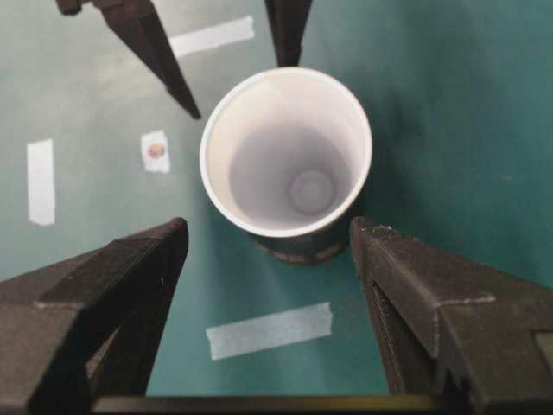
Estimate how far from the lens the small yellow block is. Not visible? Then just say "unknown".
unknown
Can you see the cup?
Yes
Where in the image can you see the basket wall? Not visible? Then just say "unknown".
unknown
